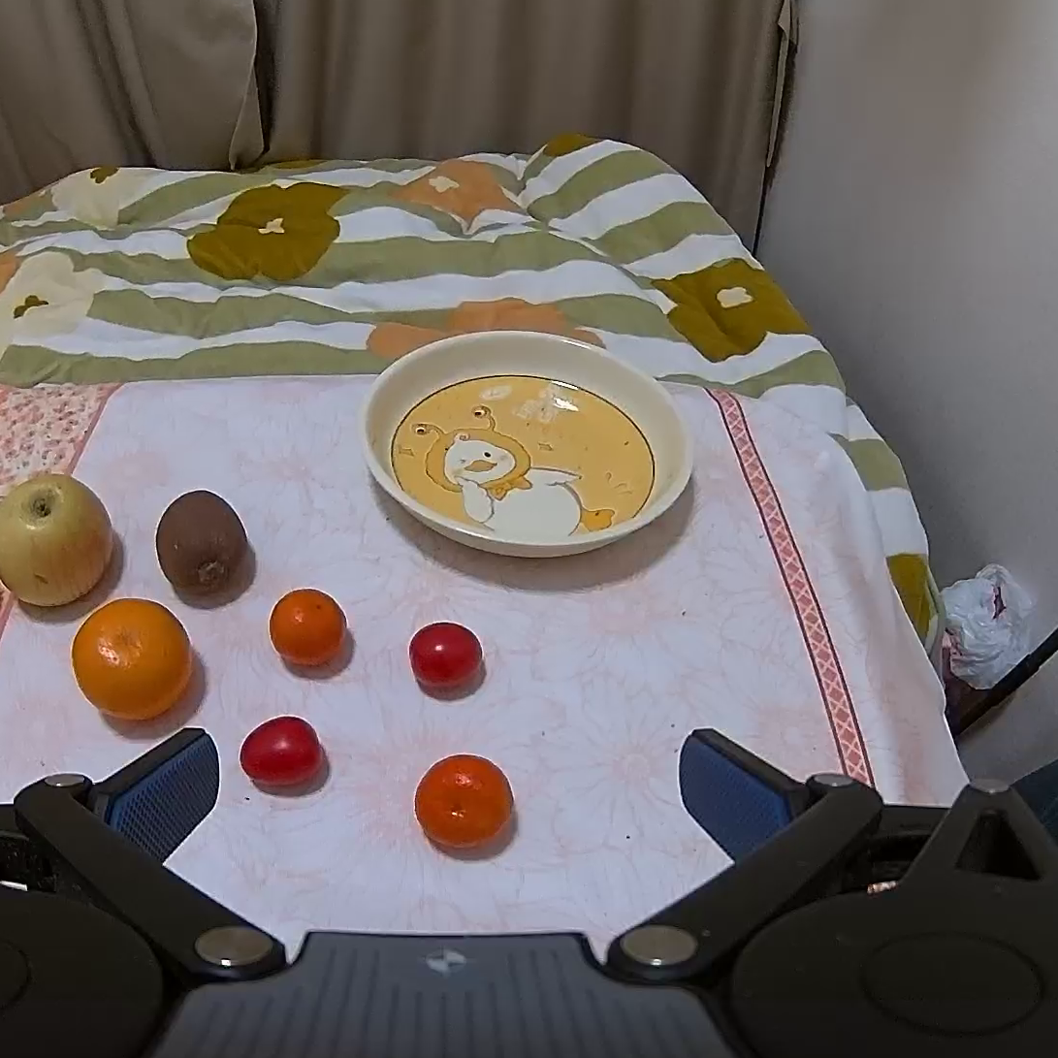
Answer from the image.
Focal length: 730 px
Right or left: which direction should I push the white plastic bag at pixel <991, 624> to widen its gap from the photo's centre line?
right

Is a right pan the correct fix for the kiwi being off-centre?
no

